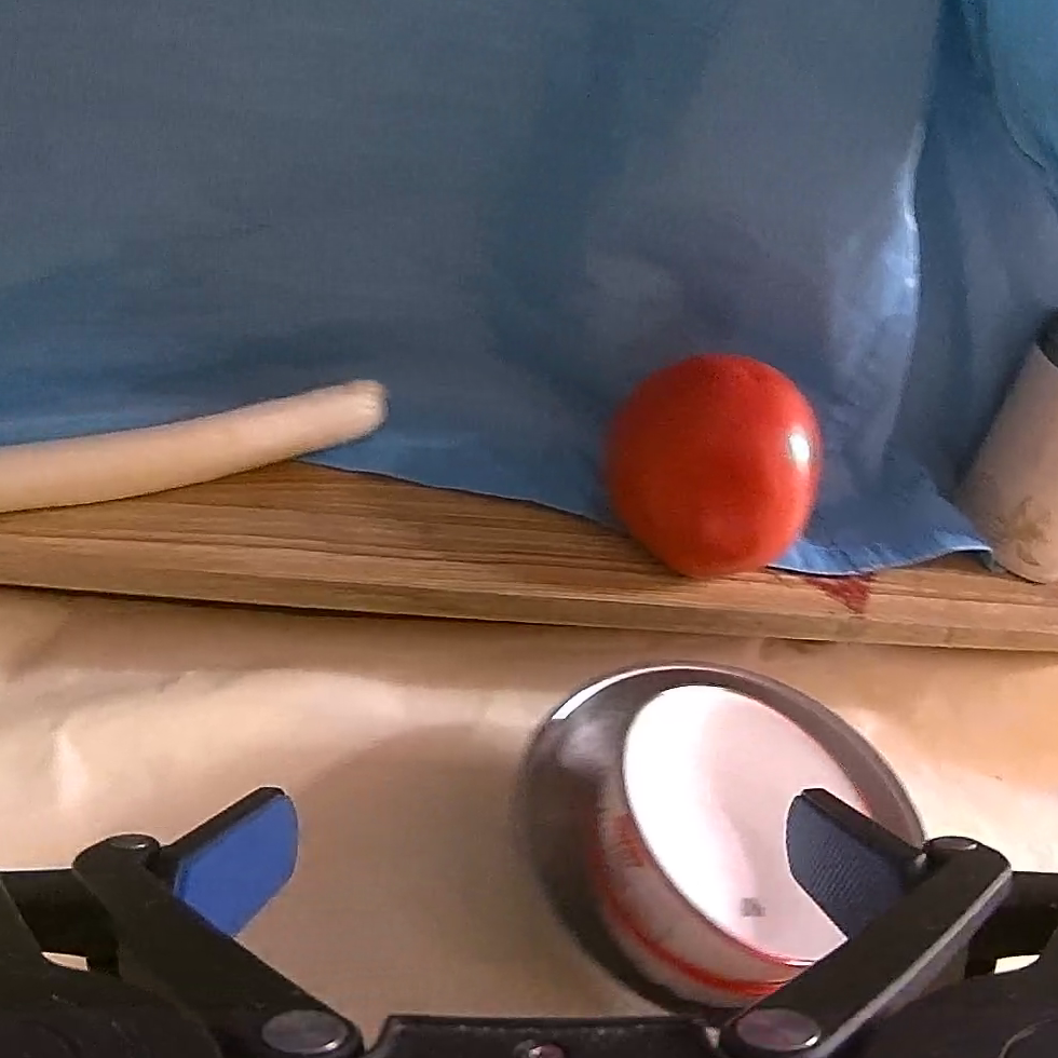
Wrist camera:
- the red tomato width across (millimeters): 70
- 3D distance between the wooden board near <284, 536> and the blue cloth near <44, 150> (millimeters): 144
